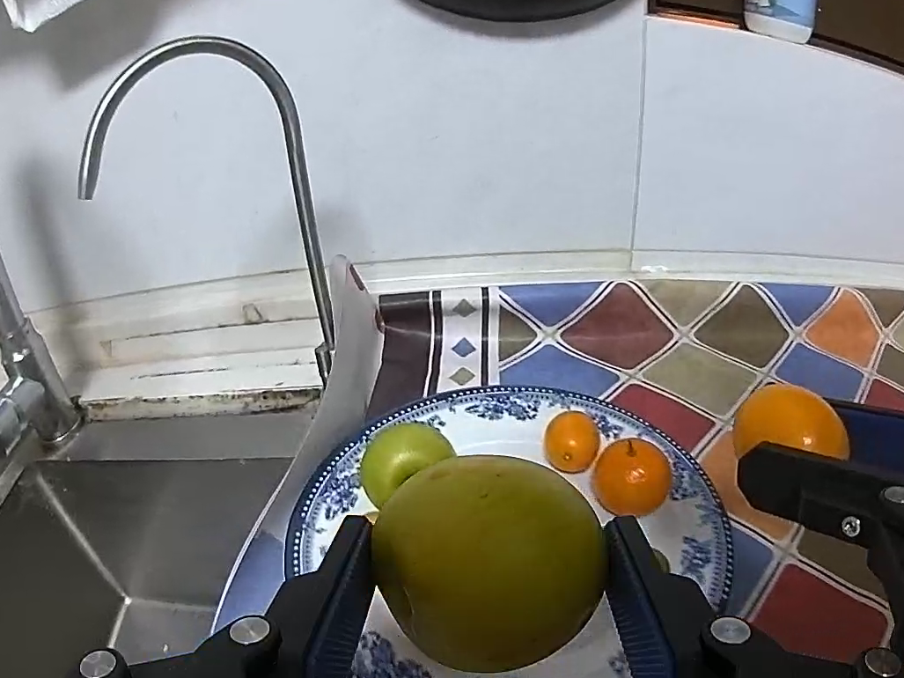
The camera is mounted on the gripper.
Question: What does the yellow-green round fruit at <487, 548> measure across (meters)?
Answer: 0.046 m

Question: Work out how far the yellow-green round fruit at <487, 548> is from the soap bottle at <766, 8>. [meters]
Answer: 0.447 m

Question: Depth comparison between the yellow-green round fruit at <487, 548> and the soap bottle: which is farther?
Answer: the soap bottle

